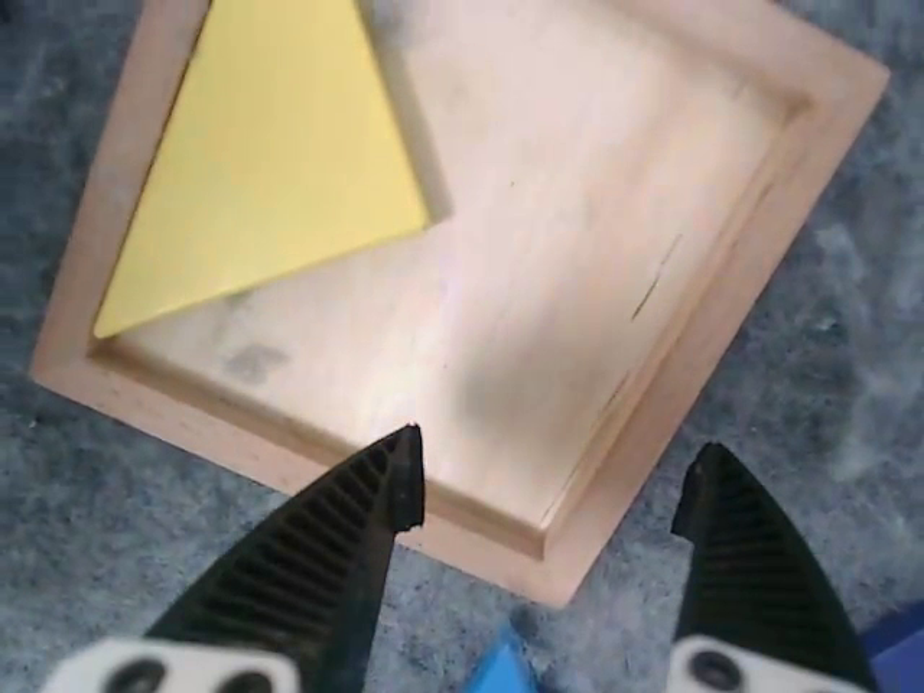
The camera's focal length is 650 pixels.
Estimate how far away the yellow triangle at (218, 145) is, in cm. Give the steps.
True size ≈ 4.1 cm
Edges: (190, 63), (265, 281)
Size in the image = √((265 - 190)² + (281 - 63)²) = 231 px
Distance from the camera = focal length × true size / size in the image = 650 × 4.1 / 231 = 11.5 cm
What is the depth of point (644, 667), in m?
0.16
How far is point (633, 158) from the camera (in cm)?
12.5
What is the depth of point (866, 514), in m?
0.15
